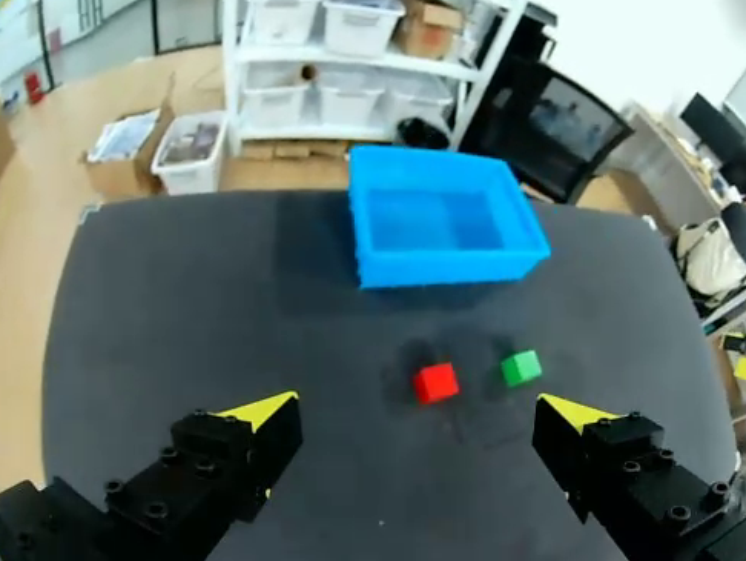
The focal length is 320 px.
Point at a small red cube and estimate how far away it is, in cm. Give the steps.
Position in the image: (436, 383)
Endpoints: (417, 388), (455, 377)
Apparent span = √((455 - 417)² + (388 - 377)²) = 40 px
Actual span ≈ 3.8 cm
Distance from the camera = focal length · actual span / apparent span = 320 · 3.8 / 40 = 30.4 cm
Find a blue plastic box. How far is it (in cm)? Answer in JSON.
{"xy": [439, 217], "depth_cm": 44.4}
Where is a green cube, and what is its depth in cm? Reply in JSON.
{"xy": [521, 368], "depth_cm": 32.9}
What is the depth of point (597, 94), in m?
1.909
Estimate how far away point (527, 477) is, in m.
0.293
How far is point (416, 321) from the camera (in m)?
0.353
